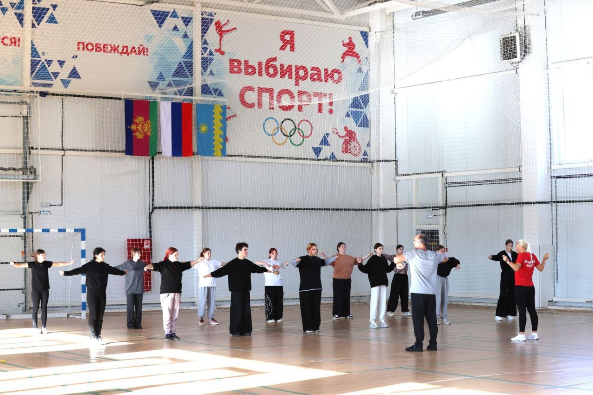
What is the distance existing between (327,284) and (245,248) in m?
9.77

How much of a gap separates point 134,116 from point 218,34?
148 inches

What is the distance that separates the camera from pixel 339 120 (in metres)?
24.0

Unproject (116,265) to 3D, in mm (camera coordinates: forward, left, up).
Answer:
(20453, 5024, -1888)

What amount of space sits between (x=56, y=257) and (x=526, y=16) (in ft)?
48.2

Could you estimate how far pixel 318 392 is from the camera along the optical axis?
8.07m

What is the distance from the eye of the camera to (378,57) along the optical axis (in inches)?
915

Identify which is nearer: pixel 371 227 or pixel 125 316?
pixel 125 316

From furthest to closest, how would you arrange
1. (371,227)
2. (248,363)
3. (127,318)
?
(371,227), (127,318), (248,363)

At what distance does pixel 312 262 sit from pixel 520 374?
610 centimetres

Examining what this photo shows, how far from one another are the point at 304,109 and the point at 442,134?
14.7 ft

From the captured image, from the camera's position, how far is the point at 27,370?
32.6 feet

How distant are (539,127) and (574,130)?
36.8 inches

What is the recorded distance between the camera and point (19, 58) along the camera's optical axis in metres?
19.5

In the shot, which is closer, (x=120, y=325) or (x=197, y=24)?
(x=120, y=325)

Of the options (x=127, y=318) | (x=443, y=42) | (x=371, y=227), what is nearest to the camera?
(x=127, y=318)

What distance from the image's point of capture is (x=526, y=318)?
1289cm

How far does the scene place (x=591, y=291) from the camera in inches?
774

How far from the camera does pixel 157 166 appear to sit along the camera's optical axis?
21.1m

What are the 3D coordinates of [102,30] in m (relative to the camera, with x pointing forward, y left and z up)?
(20.34, 5.40, 4.63)

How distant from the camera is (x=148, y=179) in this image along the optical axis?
68.8 ft

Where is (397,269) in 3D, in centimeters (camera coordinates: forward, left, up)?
(1909, -263, -188)
